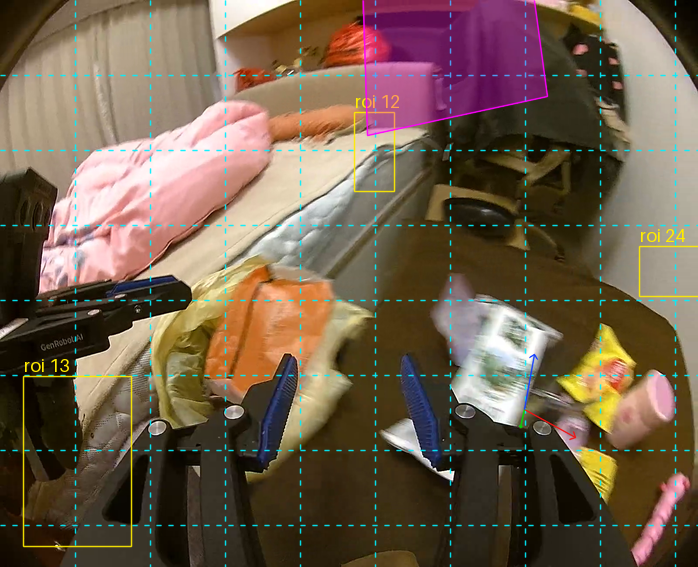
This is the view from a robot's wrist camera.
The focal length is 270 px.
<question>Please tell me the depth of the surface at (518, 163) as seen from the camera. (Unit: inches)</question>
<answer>The surface at (518, 163) appears at a camera distance of 29.9 inches.</answer>
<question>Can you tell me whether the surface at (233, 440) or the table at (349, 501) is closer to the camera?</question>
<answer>Looking at the surface at (233, 440) and the table at (349, 501), what sits nearer the lens is the surface at (233, 440).</answer>
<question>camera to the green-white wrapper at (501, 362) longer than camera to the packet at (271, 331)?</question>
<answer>No</answer>
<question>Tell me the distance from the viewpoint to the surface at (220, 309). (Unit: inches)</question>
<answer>The picture puts the surface at (220, 309) at a depth of 11.0 inches.</answer>
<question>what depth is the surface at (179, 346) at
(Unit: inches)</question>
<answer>From where the picture was taken, the surface at (179, 346) is about 10.3 inches away.</answer>
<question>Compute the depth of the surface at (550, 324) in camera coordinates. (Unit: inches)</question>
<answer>The estimated depth of the surface at (550, 324) from the camera is 9.1 inches.</answer>
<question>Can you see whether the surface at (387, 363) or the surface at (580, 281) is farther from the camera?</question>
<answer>Between the surface at (387, 363) and the surface at (580, 281), the one lying at greater depth is the surface at (580, 281).</answer>
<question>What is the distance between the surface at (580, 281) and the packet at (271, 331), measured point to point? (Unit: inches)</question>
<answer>Between the surface at (580, 281) and the packet at (271, 331), the distance is 15.9 inches.</answer>
